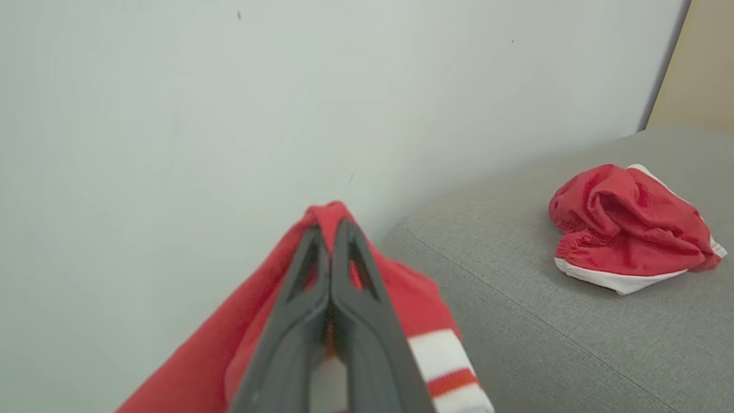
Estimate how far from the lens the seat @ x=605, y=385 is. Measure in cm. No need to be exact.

45

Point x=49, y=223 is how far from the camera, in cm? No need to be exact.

44

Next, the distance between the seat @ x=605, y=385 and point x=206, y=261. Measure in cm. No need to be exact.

50

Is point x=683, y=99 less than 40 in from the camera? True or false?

False.

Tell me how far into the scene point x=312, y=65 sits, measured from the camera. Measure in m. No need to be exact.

0.59

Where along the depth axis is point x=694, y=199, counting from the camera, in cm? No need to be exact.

73

